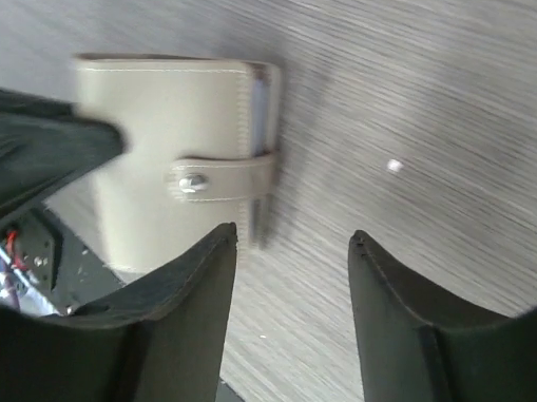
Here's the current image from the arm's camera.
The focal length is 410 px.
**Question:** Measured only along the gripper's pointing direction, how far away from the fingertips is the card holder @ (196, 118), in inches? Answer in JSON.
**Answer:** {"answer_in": 1.8}

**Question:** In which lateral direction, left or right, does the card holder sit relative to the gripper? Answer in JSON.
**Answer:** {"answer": "left"}

